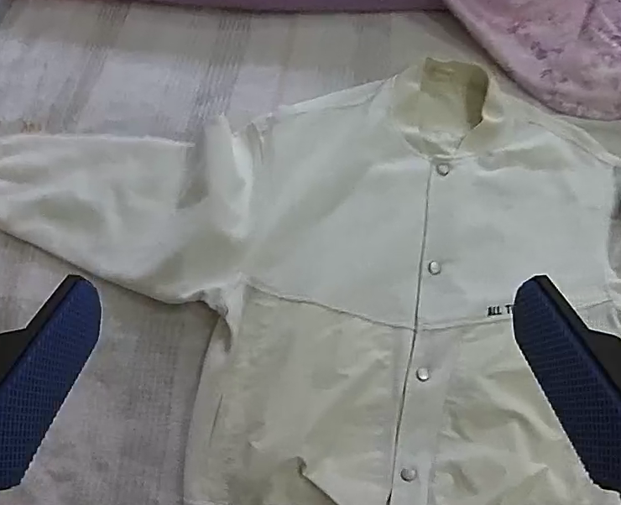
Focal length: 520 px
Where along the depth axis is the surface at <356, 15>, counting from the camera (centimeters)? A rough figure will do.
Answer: Around 73 centimeters.
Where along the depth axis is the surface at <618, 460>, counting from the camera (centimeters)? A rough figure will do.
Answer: Around 8 centimeters.
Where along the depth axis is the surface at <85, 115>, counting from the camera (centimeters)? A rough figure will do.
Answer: Around 66 centimeters.
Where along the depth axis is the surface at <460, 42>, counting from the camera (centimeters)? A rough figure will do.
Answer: Around 71 centimeters.
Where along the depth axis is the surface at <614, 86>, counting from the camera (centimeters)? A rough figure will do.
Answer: Around 63 centimeters.
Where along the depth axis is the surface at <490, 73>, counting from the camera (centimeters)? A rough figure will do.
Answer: Around 64 centimeters.
